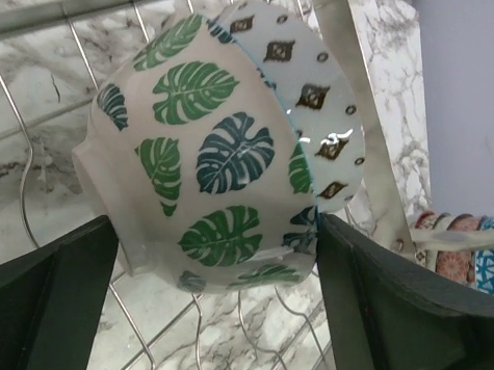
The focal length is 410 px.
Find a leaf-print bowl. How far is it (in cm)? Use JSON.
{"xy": [184, 157], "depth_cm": 11.9}
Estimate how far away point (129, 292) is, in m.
0.250
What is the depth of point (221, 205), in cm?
12.0
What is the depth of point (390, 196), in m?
0.370
